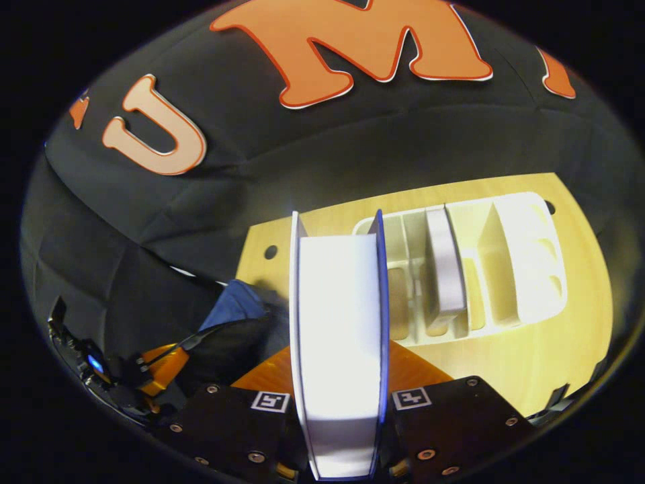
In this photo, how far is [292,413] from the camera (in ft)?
0.188

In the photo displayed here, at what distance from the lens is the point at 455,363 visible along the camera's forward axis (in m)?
0.317

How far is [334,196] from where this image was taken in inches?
22.75

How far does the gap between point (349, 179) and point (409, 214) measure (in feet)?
0.760

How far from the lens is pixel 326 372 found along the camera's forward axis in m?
0.072

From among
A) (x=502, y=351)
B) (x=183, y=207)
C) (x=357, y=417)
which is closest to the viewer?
(x=357, y=417)

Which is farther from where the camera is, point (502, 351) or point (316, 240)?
point (502, 351)

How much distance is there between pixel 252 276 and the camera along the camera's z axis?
2.152ft

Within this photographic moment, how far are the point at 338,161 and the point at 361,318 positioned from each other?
42.5cm

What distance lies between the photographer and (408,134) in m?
0.352

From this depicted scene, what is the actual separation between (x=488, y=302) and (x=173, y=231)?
2.898ft

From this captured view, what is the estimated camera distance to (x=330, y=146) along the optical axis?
0.397 meters

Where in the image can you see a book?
(340, 323)

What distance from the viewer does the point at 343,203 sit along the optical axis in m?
0.630

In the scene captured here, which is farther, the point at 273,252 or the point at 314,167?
the point at 273,252

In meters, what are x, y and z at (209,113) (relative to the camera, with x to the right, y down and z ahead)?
(-0.197, -0.262, 0.286)

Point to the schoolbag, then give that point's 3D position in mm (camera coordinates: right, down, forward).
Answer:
[236, 302], at (-197, 151, 455)

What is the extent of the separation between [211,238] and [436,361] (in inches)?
30.96

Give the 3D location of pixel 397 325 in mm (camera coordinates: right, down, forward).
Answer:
(154, 189, 404)
